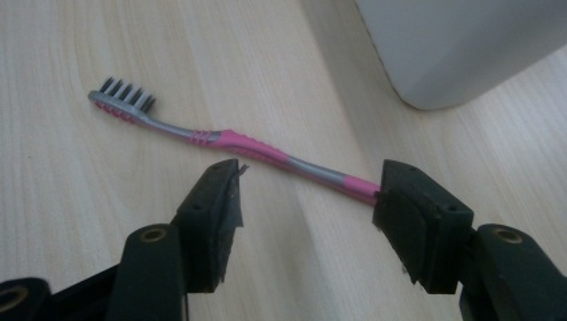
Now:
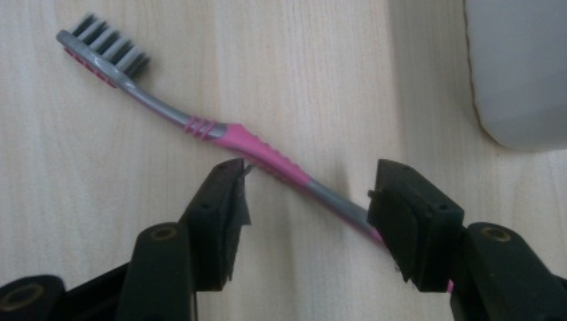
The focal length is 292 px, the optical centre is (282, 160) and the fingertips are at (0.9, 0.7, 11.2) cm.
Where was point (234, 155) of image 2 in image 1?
[229, 155]
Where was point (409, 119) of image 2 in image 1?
[350, 106]
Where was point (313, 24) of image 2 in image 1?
[265, 57]
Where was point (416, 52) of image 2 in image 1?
[342, 61]
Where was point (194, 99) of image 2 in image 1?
[192, 121]
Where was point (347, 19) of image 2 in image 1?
[288, 49]
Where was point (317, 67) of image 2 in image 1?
[275, 84]
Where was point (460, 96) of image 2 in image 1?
[381, 85]
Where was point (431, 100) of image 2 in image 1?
[362, 90]
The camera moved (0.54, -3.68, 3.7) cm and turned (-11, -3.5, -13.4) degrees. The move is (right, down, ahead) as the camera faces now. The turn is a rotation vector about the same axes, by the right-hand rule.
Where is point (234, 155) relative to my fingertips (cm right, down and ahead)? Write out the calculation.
Match in image 1: (229, 155)
Lens distortion: small
Corrected for the turn = (229, 155) rotated by (11, 3.5, 13.4) degrees = (255, 88)
Disparity in y = 88 - 155 = -67 px
Pixels from centre = 88 - 160 = -72 px
Depth = (focal length · move down - pixels from centre · move ahead) / disparity = (292 · (-3.68) - (-72) · 3.7) / (-67) = (-1074.56 - (-266.4)) / (-67) = -808.16 / (-67) = 12.1 cm
Right of the camera = (x - centre x) · depth / focal length = (234 - 282) · 12.1 / 292 = -2.0 cm
Down from the camera = (y - centre y) · depth / focal length = (155 - 160) · 12.1 / 292 = -0.2 cm
From the fingertips = (right, down, depth) - fingertips = (-2.0, -0.2, 12.1) - (0.9, 0.7, 11.2) = (-2.9, -0.9, 0.9) cm
Is that point where the fingertips would close? maybe
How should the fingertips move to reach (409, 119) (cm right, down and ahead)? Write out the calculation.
Match in image 1: (350, 106)
Lens distortion: small
Corrected for the turn = (350, 106) rotated by (11, 3.5, 13.4) degrees = (391, 65)
Disparity in y = 65 - 119 = -54 px
Pixels from centre = 65 - 160 = -95 px
Depth = (focal length · move down - pixels from centre · move ahead) / disparity = (292 · (-3.68) - (-95) · 3.7) / (-54) = (-1074.56 - (-351.5)) / (-54) = -723.06 / (-54) = 13.4 cm
Right of the camera = (x - centre x) · depth / focal length = (409 - 282) · 13.4 / 292 = 5.8 cm
Down from the camera = (y - centre y) · depth / focal length = (119 - 160) · 13.4 / 292 = -1.9 cm
From the fingertips = (right, down, depth) - fingertips = (5.8, -1.9, 13.4) - (0.9, 0.7, 11.2) = (4.9, -2.6, 2.2) cm
Is that point where the fingertips would close? no
